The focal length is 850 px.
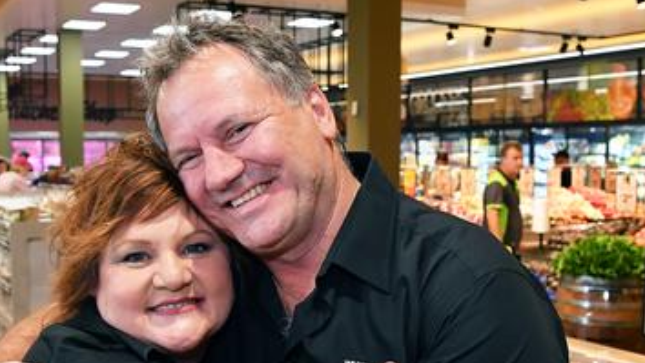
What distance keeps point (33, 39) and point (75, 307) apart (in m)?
12.3

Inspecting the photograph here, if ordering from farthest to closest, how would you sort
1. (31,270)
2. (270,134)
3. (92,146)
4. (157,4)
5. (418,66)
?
(92,146) → (418,66) → (157,4) → (31,270) → (270,134)

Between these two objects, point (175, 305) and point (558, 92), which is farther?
point (558, 92)

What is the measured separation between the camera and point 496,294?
3.78ft

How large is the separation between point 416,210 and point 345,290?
0.57 feet

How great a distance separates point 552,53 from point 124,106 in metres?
11.7

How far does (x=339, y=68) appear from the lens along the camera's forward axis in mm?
10933

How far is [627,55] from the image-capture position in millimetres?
15163

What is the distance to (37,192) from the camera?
343 inches

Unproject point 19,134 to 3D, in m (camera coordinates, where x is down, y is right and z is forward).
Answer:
(-1.27, -8.11, 22.47)

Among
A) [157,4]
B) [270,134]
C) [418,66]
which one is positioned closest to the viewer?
[270,134]

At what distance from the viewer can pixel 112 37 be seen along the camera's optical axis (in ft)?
44.8

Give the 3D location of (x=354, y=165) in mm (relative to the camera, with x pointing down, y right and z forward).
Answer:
(-30, 58, 1553)

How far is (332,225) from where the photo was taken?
141 cm

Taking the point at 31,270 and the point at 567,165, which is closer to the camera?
the point at 31,270

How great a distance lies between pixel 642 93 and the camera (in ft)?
48.1

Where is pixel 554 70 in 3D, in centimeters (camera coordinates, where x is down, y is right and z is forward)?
(-214, 447, 1656)

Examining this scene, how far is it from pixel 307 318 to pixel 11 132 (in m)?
22.6

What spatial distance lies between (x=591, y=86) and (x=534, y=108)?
4.32ft

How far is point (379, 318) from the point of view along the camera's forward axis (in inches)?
49.6

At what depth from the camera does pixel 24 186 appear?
383 inches

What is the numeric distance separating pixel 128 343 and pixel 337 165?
45cm

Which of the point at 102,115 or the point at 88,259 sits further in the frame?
the point at 102,115
